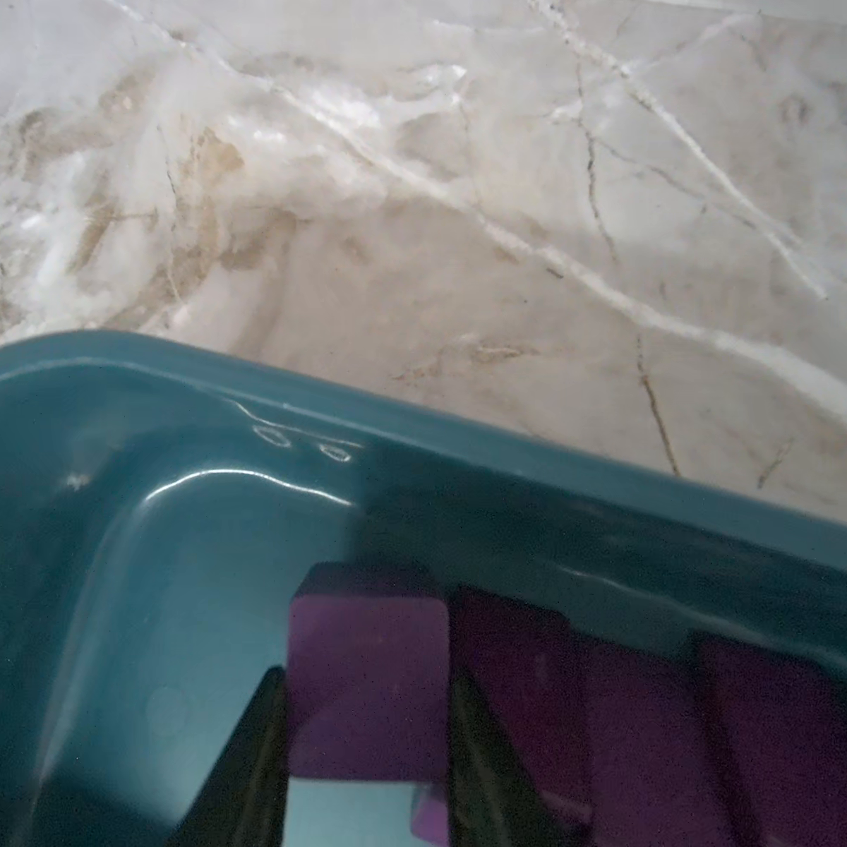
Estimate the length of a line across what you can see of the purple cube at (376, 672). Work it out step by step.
True span ≈ 3.1 cm
Edge pixels: (285, 669), (449, 676)
Span in pixels = √((449 − 285)² + (676 − 669)²) = 164 px
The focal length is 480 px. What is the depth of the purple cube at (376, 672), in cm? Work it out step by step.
Distance from the camera = focal length × true span ÷ span in pixels = 480 × 3.1 ÷ 164 = 9.1 cm
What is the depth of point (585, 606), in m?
0.121
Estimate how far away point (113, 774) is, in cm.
12.7
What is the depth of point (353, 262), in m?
0.145
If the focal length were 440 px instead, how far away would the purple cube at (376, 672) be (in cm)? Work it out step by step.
Distance from the camera = focal length × true span ÷ span in pixels = 440 × 3.1 ÷ 164 = 8.3 cm
